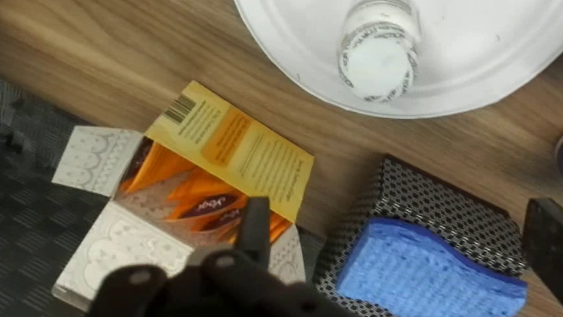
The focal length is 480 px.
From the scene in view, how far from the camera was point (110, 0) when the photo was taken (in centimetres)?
34.2

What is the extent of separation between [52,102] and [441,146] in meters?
0.313

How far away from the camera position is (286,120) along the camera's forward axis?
0.363 m

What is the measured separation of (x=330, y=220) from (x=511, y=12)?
21.2 centimetres

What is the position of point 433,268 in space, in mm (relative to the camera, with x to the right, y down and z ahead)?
(97, 71, 303)

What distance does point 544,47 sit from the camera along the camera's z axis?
0.273m

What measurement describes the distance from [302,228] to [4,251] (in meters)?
0.291

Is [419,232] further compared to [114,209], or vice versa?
[114,209]

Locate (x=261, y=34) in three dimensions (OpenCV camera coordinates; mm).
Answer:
(-12, -79, 305)

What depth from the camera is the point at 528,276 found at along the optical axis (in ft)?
1.287

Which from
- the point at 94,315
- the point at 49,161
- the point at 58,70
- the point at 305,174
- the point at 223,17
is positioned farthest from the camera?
the point at 49,161

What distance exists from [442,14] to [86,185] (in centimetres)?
25.6

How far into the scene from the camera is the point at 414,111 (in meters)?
0.313

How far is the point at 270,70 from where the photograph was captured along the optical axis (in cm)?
34.3

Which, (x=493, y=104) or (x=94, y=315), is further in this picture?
(x=493, y=104)

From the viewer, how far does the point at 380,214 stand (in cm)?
31.5

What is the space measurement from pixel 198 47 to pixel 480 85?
0.195 metres

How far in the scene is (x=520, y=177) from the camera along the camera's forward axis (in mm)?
345

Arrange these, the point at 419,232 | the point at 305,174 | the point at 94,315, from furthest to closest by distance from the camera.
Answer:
the point at 305,174 → the point at 419,232 → the point at 94,315

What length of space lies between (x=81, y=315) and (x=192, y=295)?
39.8 cm

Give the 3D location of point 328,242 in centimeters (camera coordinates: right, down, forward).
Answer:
(3.9, 7.0, 39.5)

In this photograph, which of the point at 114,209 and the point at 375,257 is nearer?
the point at 375,257

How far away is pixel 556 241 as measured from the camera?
135mm
